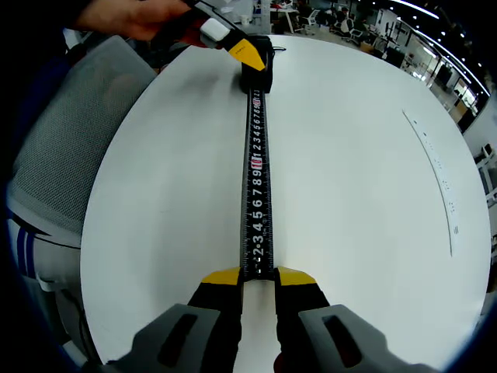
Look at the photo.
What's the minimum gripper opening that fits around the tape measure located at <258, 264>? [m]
0.023
